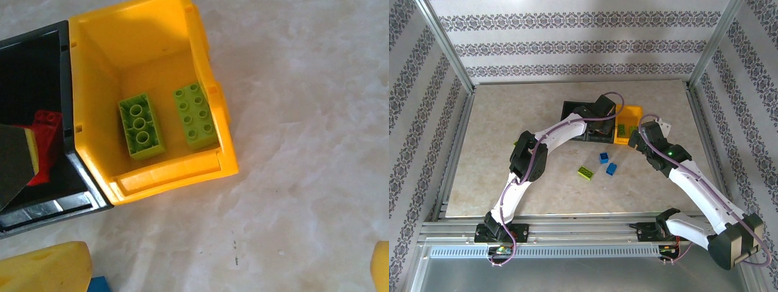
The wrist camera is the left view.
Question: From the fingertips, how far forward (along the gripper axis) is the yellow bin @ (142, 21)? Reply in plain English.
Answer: Projected onto the approach axis, the distance from the fingertips to the yellow bin @ (142, 21) comes to 24.5 cm.

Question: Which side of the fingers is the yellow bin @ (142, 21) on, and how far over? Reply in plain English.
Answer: Laterally, the yellow bin @ (142, 21) lies away from the gripper tips by 8.7 cm to the left.

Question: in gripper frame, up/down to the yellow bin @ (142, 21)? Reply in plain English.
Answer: In the tool frame, the up-or-down offset from the tool line to the yellow bin @ (142, 21) is 6.2 cm up.

